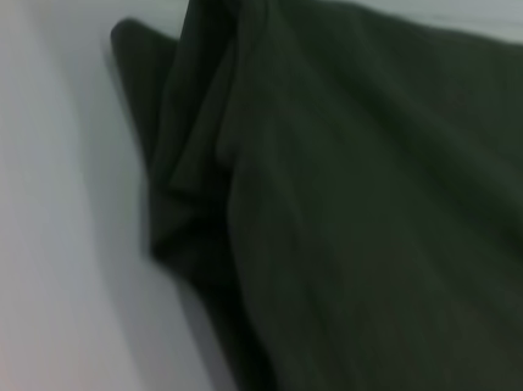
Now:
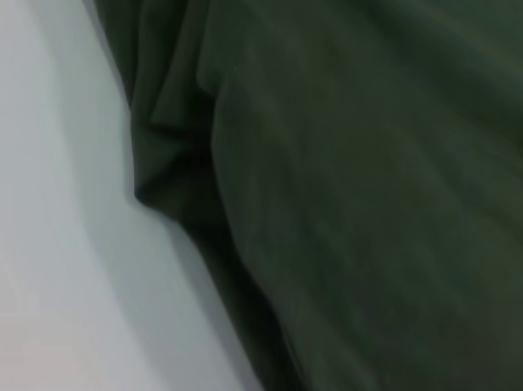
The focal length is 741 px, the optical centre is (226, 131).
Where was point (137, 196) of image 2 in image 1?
[151, 251]
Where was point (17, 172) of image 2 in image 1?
[43, 217]
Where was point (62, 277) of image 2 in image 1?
[77, 315]
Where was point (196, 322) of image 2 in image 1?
[197, 369]
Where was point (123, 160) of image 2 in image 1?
[138, 216]
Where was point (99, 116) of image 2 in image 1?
[119, 175]
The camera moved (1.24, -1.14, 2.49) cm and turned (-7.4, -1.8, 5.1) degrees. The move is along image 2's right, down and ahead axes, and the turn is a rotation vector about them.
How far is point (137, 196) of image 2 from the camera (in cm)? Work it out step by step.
Match in image 1: (151, 251)
Lens distortion: small
Corrected for the turn = (151, 251) rotated by (7.4, 1.8, -5.1) degrees = (182, 159)
Parallax in x = 182 − 137 = 45 px
Pixels from centre = 182 − 226 = -44 px
Depth = (focal length × move right − pixels from centre × move ahead) / parallax = (741 × 1.24 − (-44) × 2.49) / 45 = (918.84 − (-109.56)) / 45 = 1028.4 / 45 = 22.9 cm
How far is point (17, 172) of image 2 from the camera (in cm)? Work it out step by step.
Match in image 1: (43, 217)
Lens distortion: small
Corrected for the turn = (43, 217) rotated by (7.4, 1.8, -5.1) degrees = (73, 135)
Parallax in x = 73 − 17 = 56 px
Pixels from centre = 73 − 226 = -153 px
Depth = (focal length × move right − pixels from centre × move ahead) / parallax = (741 × 1.24 − (-153) × 2.49) / 56 = (918.84 − (-380.97)) / 56 = 1299.81 / 56 = 23.2 cm
